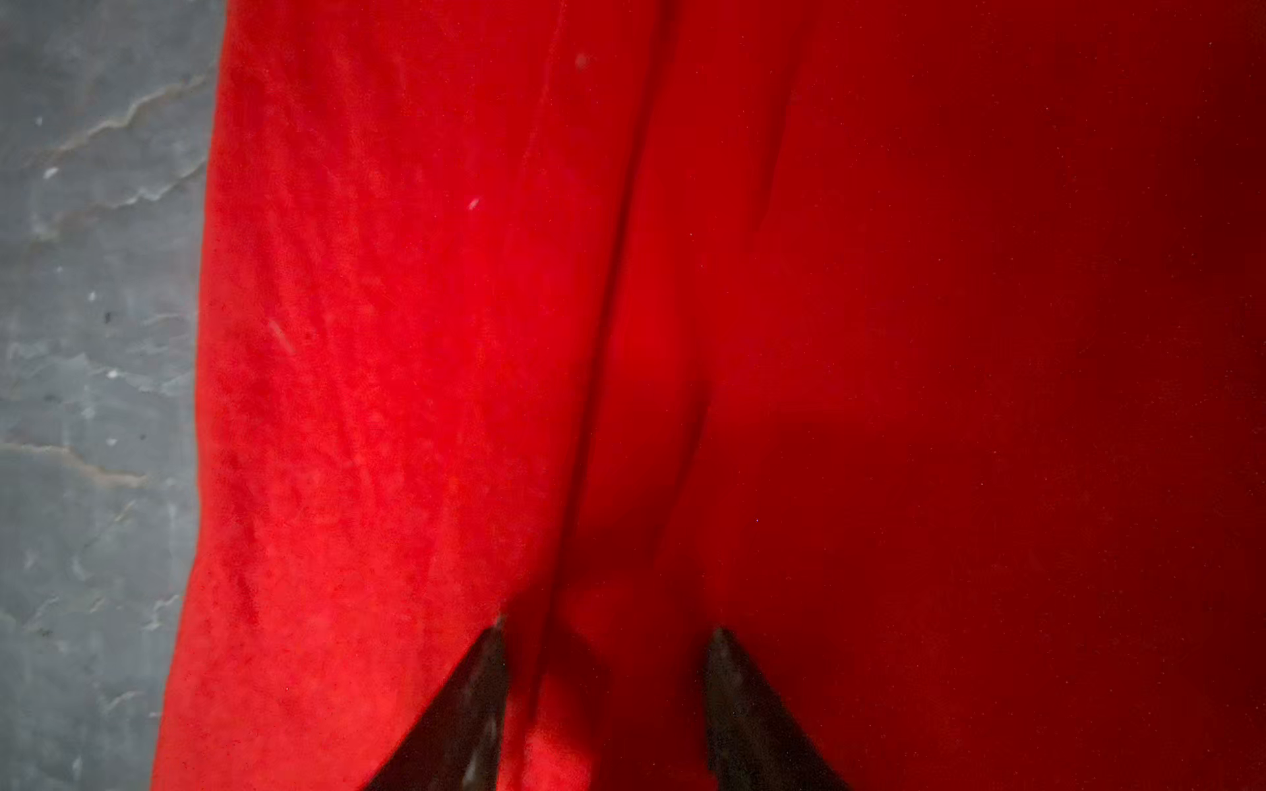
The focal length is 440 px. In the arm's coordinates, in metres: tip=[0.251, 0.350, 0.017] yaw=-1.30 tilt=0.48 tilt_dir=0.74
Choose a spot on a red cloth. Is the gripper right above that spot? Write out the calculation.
Red cloth: pixel (864, 410)
Where the gripper would land: (608, 638)
Gap right in the picture ≈ 0.051 m
Gap up in the picture ≈ 0.047 m
Picture right, in the arm's axes = (cos(yaw), sin(yaw)) = (cos(-1.30), sin(-1.30)) = (0.267, -0.964)
Picture up, in the arm's axes = (-sin(yaw), cos(yaw)) = (0.964, 0.267)
Move = gap right · picture right + gap up · picture up = 0.051 · (0.267, -0.964) + 0.047 · (0.964, 0.267) = (0.059, -0.037) m
Goal = tip + move = (0.251, 0.350) + (0.059, -0.037) = (0.310, 0.313) m
Length of the move = √(0.059² + (-0.037)²) = 0.070 m
Lined up (within 0.02 m)? 0.070 ≥ 0.02, so no
